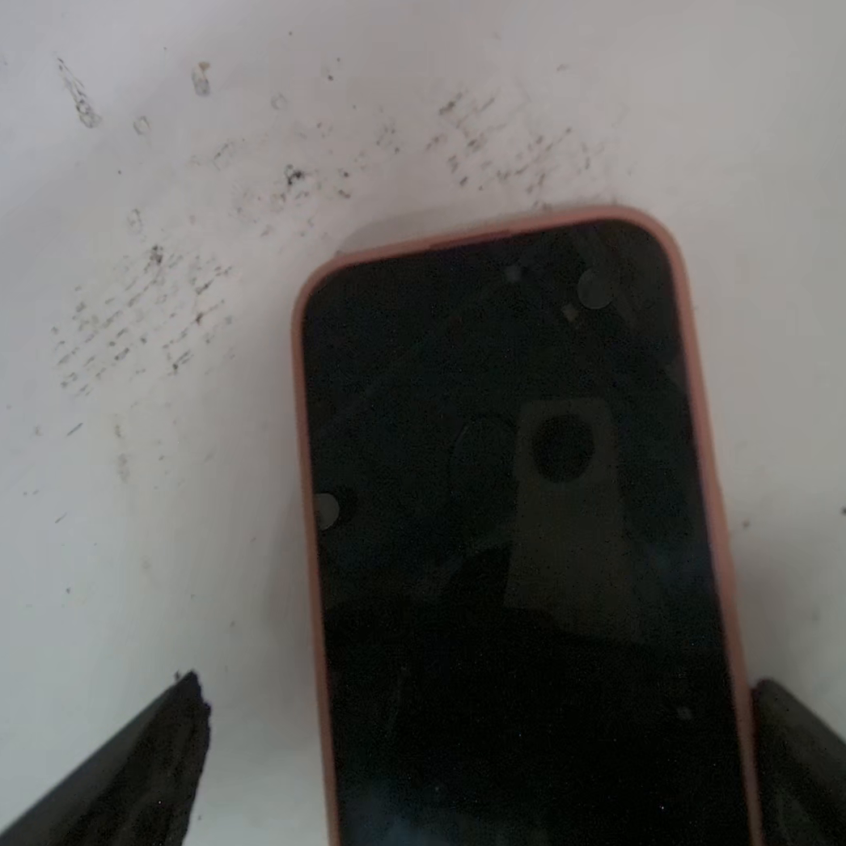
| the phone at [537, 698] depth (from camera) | 4 inches |
